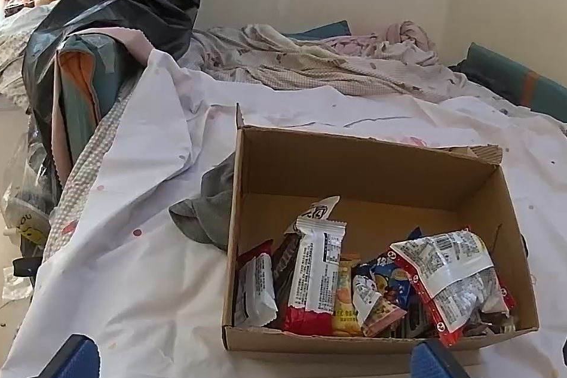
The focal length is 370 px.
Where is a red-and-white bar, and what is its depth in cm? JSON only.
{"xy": [315, 279], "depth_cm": 28.5}
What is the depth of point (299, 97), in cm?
87.5
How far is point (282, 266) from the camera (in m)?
0.330
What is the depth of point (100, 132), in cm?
52.2
